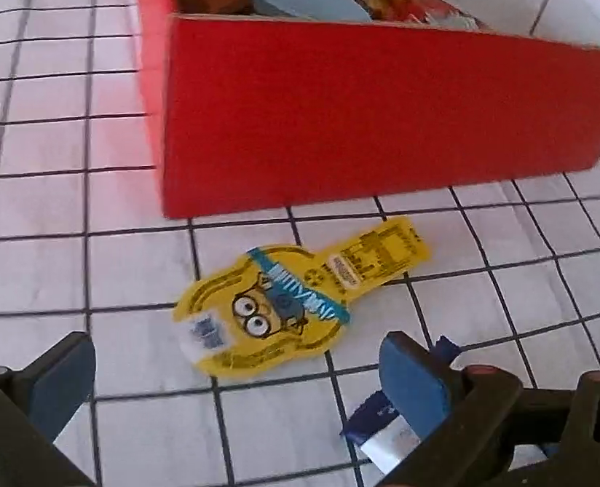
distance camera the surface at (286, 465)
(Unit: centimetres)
About 18.9 centimetres
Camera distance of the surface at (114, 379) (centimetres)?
About 19.2 centimetres
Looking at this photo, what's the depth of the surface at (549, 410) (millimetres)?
About 90 millimetres
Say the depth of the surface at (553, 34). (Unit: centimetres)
About 32.8 centimetres
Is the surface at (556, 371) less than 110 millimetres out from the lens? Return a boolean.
False
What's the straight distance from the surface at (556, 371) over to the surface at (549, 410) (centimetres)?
About 16.6 centimetres
